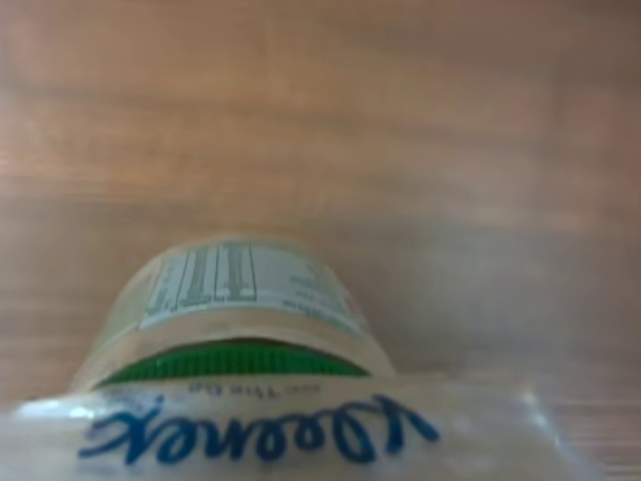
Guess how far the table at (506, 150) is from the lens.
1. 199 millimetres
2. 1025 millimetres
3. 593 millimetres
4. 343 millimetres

4.

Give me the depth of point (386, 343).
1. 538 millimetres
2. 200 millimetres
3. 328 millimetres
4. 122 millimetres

3.

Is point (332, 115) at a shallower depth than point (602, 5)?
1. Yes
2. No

1.

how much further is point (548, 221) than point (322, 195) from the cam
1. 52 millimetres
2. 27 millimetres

1.

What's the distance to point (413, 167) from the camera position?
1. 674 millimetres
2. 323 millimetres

2.

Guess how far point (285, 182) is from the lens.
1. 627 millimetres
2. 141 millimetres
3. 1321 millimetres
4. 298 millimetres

4.

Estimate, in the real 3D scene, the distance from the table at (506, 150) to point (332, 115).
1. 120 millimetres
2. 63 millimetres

1.

